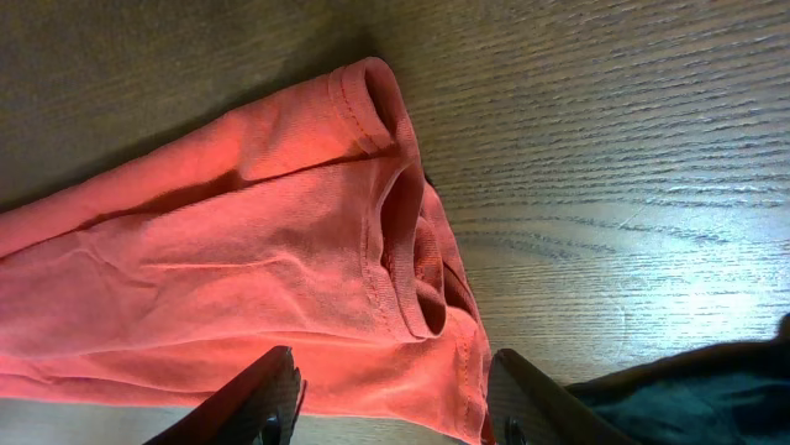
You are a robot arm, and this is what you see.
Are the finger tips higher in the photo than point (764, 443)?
Yes.
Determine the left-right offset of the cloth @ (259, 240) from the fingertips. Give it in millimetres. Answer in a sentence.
With respect to the gripper tips, the lateral displacement of the cloth @ (259, 240) is 56 millimetres to the left.
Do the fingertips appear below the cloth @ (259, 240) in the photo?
Yes.
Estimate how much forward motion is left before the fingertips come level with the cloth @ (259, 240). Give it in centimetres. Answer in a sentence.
The forward distance from the fingertips along the tool axis to the cloth @ (259, 240) is 7.8 centimetres.
